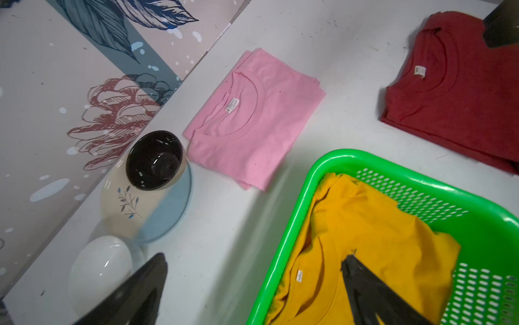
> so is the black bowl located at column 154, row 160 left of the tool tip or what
Yes
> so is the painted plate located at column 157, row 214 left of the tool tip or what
Yes
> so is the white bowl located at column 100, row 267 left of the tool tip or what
Yes
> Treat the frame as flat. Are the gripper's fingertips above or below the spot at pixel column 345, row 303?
The gripper's fingertips appear above the spot at pixel column 345, row 303 in the frame.
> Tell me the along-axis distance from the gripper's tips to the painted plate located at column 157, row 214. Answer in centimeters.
Something like 22.5 centimeters.
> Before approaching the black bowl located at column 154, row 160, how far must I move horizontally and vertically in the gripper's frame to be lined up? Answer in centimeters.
To center the black bowl located at column 154, row 160 on the tool axis, the gripper moves 21.4 centimeters left and 8.6 centimeters down.
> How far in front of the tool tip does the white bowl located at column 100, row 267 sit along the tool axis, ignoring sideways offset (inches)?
The white bowl located at column 100, row 267: 6.1 inches.
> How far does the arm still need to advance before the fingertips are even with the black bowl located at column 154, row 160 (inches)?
About 10.9 inches.
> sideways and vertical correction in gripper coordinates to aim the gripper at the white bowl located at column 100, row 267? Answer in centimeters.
It's 29.1 centimeters left and 23.2 centimeters down in the gripper's frame.
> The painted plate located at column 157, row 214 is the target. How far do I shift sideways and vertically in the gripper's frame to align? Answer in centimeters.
Go 20.5 centimeters left and 17.5 centimeters down.
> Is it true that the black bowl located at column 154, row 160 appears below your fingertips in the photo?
No.
